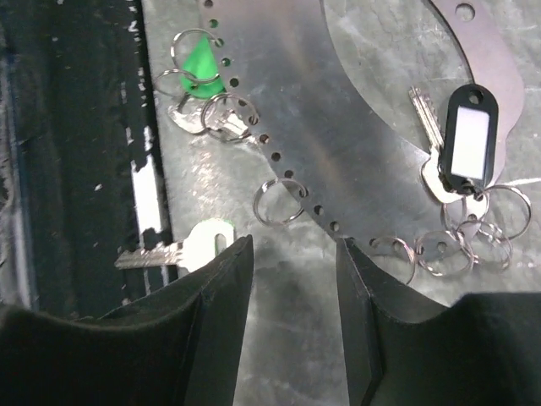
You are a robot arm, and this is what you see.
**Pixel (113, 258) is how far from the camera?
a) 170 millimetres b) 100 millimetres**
a

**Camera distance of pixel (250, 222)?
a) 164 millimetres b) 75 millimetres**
a

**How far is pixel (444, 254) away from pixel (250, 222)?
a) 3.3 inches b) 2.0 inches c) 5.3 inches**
a

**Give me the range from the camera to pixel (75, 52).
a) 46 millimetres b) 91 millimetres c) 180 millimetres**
c

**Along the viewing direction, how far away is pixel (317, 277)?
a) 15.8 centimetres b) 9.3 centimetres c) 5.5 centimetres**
a

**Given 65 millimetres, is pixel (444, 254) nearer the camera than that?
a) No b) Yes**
a

